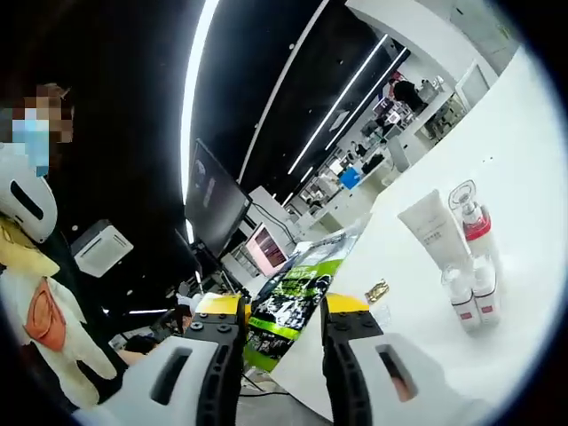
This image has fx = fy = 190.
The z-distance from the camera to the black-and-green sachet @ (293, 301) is 11.7 cm.
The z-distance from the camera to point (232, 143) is 315.1 cm.
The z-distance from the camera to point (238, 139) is 316.1 cm.
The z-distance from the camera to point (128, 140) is 150.0 cm.
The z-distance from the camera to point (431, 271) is 27.5 cm.
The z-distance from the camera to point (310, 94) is 340.4 cm.
